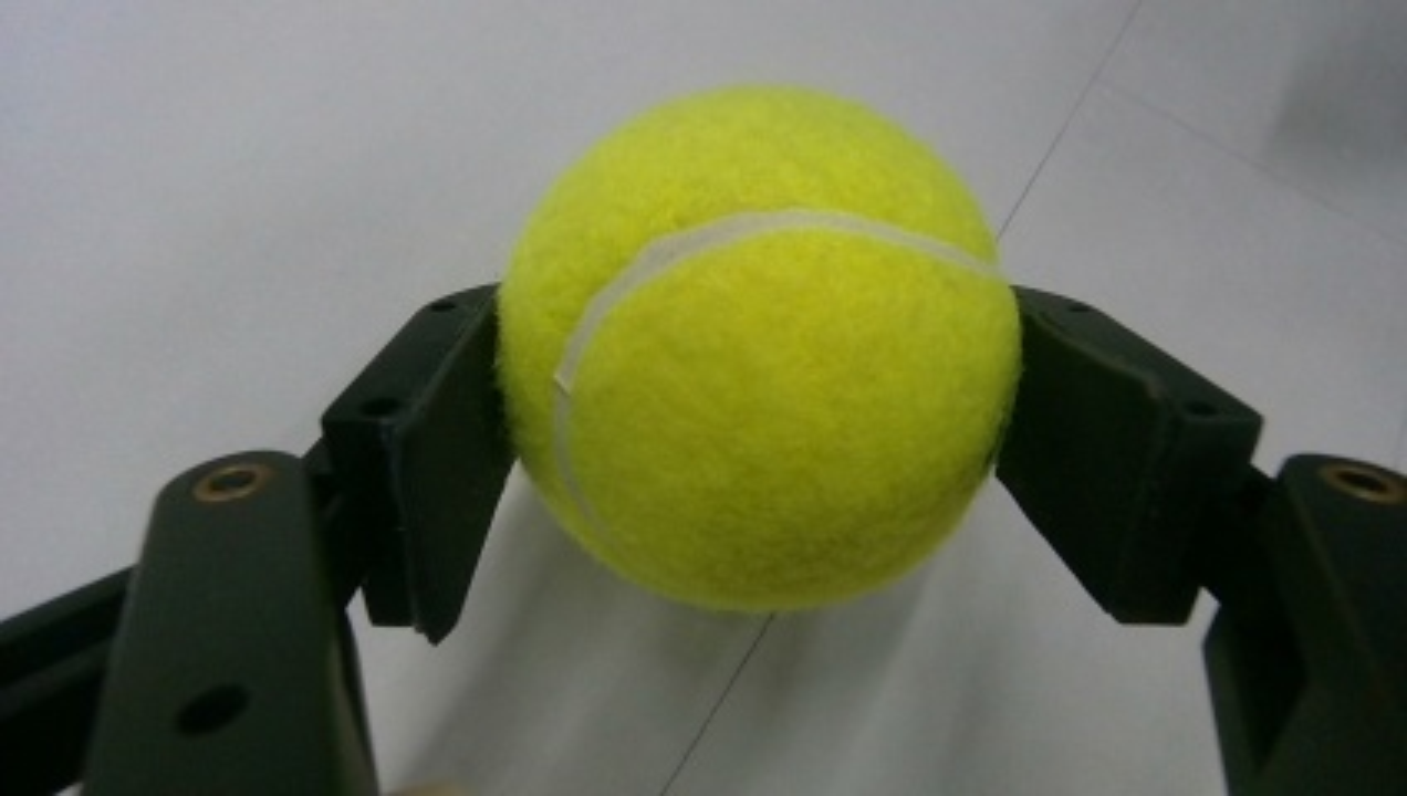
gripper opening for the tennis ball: 6 centimetres
